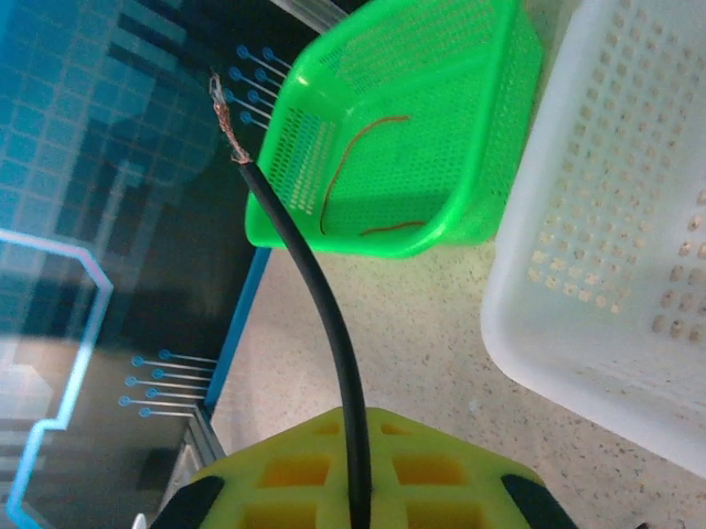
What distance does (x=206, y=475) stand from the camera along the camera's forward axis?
0.210ft

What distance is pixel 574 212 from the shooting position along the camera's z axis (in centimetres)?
24.2

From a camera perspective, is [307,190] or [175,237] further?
[175,237]

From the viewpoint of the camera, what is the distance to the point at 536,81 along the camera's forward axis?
1.191 ft

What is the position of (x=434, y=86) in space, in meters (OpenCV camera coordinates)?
(0.088, -0.202, 0.476)

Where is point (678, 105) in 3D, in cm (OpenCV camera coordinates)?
(19.2, -9.7, 25.3)

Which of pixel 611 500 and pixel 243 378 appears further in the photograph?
pixel 243 378

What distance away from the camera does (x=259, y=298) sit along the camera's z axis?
2.307 ft

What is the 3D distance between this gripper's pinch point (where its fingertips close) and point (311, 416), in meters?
0.441

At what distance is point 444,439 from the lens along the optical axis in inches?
2.92

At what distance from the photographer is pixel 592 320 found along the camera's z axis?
0.249m

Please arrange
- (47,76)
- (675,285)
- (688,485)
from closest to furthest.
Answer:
(688,485) < (675,285) < (47,76)

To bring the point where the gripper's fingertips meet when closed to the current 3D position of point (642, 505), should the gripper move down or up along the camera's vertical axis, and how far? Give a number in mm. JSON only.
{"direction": "down", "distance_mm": 99}

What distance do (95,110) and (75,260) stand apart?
22.0 cm

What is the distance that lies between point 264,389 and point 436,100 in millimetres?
440

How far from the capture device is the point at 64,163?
0.601 metres

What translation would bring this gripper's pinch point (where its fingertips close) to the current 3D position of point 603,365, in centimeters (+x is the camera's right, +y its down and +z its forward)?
(12.4, 1.4, 12.3)

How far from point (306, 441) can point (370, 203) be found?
456mm

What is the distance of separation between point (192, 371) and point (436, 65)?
0.638 m

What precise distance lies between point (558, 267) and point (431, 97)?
304 millimetres

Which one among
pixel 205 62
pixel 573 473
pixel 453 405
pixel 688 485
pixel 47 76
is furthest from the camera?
pixel 205 62

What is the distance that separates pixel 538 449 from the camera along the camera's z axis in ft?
0.966

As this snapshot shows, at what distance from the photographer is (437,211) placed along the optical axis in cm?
42.5

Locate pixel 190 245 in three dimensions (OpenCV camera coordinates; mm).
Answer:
(-275, -40, 720)

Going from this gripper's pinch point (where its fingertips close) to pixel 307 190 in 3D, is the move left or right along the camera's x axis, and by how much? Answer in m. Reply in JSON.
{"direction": "left", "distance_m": 0.067}

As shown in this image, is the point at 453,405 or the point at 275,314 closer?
the point at 453,405

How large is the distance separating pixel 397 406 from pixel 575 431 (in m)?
0.166
